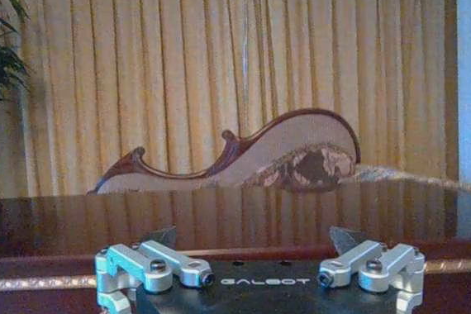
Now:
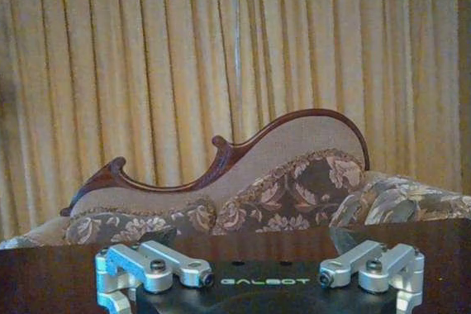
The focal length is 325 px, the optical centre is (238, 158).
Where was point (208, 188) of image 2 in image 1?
[217, 176]
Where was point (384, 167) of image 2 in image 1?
[375, 162]
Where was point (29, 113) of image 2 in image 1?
[56, 108]
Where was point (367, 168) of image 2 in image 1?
[358, 161]
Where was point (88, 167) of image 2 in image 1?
[108, 157]
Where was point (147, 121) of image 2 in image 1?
[162, 118]
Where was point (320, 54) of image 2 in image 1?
[319, 61]
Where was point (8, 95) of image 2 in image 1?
[38, 91]
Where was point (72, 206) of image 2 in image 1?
[97, 189]
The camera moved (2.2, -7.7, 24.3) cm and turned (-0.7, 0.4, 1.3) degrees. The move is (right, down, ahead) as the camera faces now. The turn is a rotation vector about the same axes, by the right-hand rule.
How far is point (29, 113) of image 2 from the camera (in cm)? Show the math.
In image 1: (56, 108)
Lens distortion: small
Without the rotation = (56, 108) rotated by (0.7, -0.4, -1.3) degrees = (52, 108)
Shift in x = 52 - 29 = 23 px
Pixels from centre = 52 - 238 = -186 px
Depth = (focal length · move right - pixels from centre · move ahead) / shift = (325 · 2.2 - (-186) · 24.3) / 23 = (715 - (-4519.8)) / 23 = 5234.8 / 23 = 227.6 cm
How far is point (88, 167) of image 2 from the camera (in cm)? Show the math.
In image 1: (108, 157)
Lens distortion: small
Without the rotation = (108, 157) rotated by (0.7, -0.4, -1.3) degrees = (105, 156)
Shift in x = 105 - 88 = 17 px
Pixels from centre = 105 - 238 = -133 px
Depth = (focal length · move right - pixels from centre · move ahead) / shift = (325 · 2.2 - (-133) · 24.3) / 17 = (715 - (-3231.9)) / 17 = 3946.9 / 17 = 232.2 cm
